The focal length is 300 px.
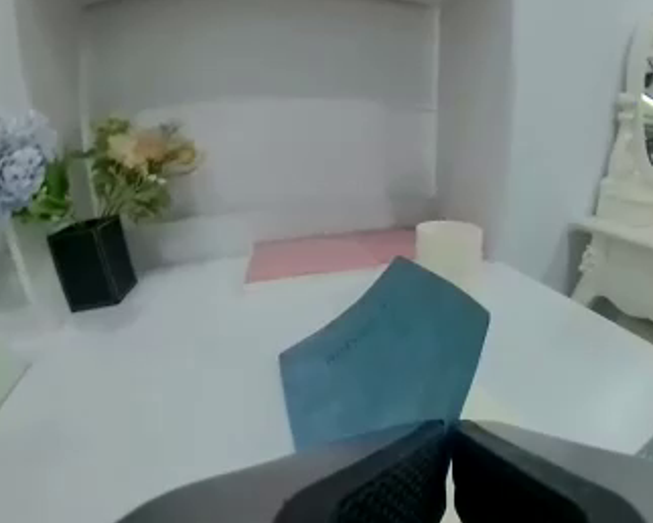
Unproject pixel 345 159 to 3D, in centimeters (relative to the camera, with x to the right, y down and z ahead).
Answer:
(3.2, -20.7, 61.8)

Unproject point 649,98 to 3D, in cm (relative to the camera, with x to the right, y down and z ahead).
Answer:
(118.8, -69.9, 66.6)

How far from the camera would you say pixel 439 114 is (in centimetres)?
60.0

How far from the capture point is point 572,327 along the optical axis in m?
0.262

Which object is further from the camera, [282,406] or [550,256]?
[550,256]

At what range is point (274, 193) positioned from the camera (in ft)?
2.023

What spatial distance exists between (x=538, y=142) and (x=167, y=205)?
0.859 metres

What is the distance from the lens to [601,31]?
0.554m

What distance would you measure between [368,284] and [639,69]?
1.172 meters

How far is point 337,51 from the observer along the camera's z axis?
1.810 feet

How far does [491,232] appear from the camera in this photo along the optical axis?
46.9 cm

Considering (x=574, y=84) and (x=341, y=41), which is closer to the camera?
(x=341, y=41)

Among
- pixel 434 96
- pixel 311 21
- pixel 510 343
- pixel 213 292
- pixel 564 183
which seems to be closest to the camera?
pixel 510 343

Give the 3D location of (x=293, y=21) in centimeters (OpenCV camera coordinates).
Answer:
(-9.6, -44.8, 52.5)

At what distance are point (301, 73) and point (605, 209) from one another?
98.0 centimetres

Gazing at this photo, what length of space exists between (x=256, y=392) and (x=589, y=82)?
1103 millimetres

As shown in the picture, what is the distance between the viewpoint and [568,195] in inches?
28.62

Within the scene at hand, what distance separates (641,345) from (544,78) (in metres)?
0.753

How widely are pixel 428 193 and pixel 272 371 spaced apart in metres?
0.536

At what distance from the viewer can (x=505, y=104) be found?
0.385m

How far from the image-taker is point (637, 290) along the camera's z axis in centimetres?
54.5

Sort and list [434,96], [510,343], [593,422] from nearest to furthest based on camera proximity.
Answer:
1. [593,422]
2. [510,343]
3. [434,96]

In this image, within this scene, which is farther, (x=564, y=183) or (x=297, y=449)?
(x=564, y=183)
